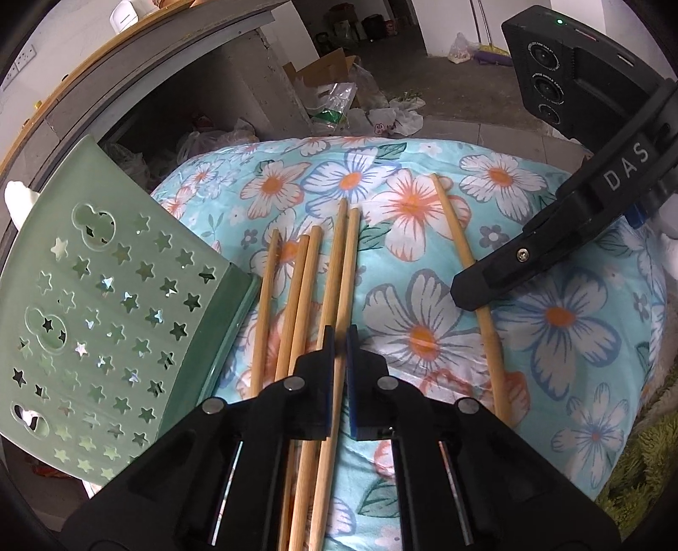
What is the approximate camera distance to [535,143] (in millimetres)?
792

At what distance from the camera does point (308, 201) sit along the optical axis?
18.7 centimetres

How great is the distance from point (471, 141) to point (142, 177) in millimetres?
1142

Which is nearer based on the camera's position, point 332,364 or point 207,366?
point 332,364

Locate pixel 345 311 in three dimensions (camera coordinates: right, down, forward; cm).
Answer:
(0.3, 2.2, 13.3)

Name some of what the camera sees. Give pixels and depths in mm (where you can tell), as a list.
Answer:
- floral cloth (565, 300)
- counter (140, 64)
- cardboard box (322, 68): 832 mm

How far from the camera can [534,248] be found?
0.261 ft

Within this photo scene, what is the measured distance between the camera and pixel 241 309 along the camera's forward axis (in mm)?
147

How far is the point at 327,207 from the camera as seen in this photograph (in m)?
0.179

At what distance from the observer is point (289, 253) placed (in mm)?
170

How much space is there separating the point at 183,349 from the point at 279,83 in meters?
0.653

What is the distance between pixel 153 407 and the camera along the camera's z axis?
97mm

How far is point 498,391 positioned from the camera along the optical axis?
0.087 meters

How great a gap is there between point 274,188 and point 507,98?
1612 mm

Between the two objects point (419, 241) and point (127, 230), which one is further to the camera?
point (419, 241)

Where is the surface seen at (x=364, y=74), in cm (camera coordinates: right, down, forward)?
(12.3, -101.5, 107.5)

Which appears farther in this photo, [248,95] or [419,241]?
[248,95]

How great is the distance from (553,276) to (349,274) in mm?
113
